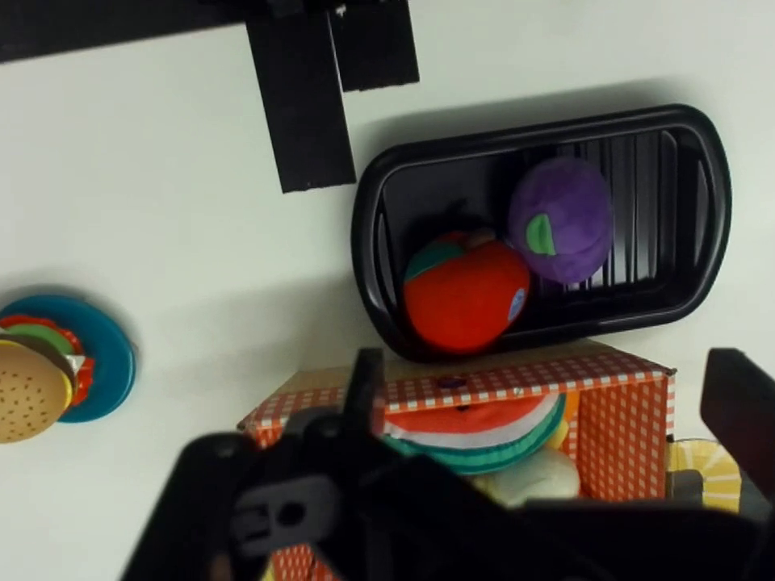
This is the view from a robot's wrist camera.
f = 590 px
Right or left: which direction should I push the toy burger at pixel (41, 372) to widen its gap from the photo's centre line? Left
Which side of the purple toy needs a block so the toy burger can't slide sideways into it, left or right, from the camera's view? Left
Treated as a south-up map, would the purple toy lie to the north of the toy burger? No
